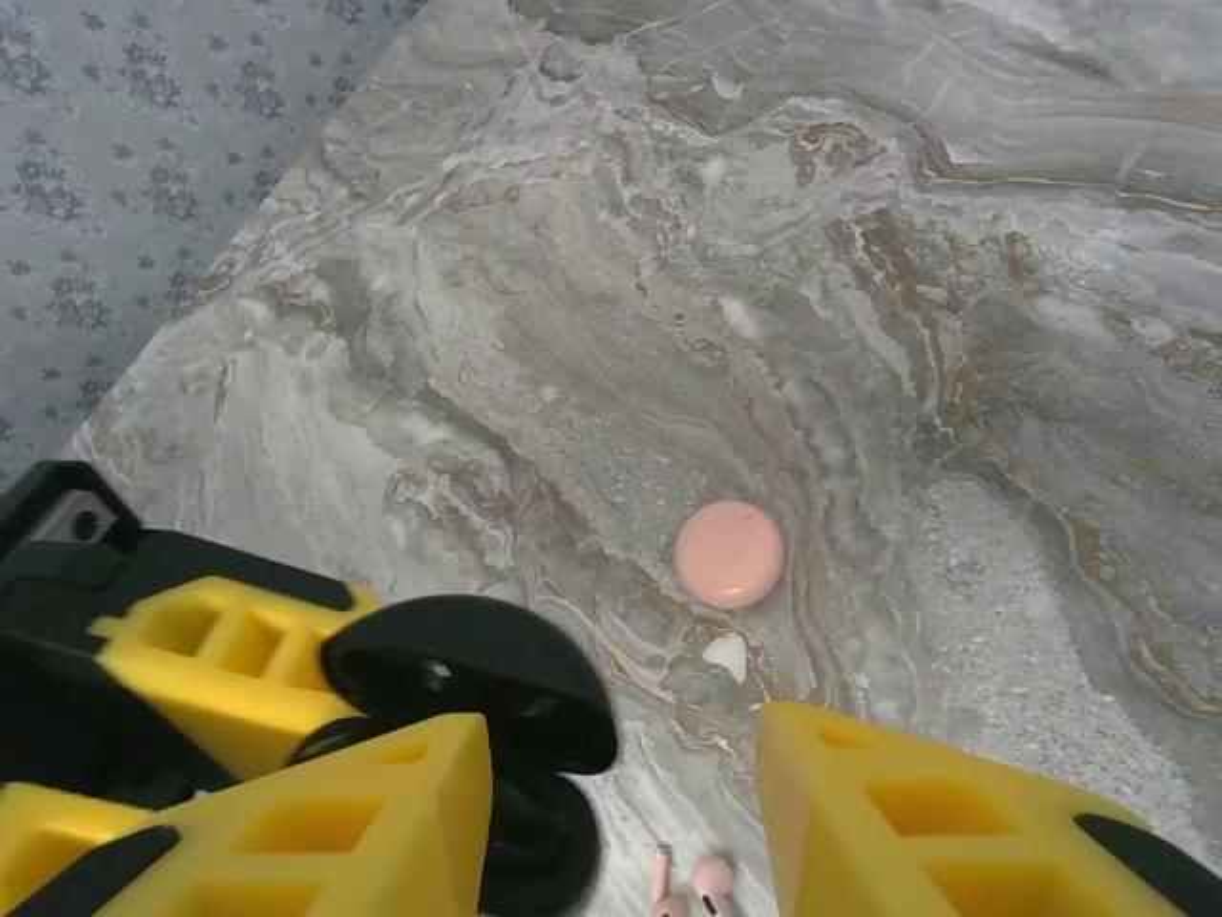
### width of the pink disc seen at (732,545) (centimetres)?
about 4.8 cm

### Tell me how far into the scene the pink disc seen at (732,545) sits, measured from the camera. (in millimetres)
about 330 mm

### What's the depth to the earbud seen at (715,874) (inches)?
about 11.4 in

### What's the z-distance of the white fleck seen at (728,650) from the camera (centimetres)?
about 33.2 cm

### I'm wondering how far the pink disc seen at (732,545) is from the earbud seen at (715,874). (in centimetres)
about 13.1 cm

